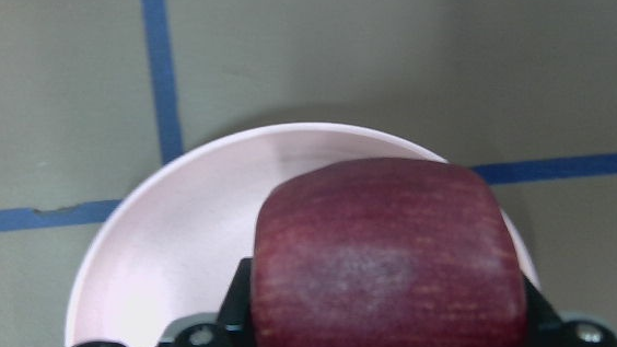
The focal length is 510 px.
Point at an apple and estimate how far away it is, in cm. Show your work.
Location: (388, 297)
Opposite edges: (252, 290), (523, 290)
Span in pixels = 523 − 252 = 271 px
Actual span ≈ 6.5 cm
Depth = focal length × actual span / span in pixels = 510 × 6.5 / 271 = 12.2 cm
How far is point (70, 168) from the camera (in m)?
0.22
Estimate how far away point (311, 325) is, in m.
0.12
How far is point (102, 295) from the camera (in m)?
0.21
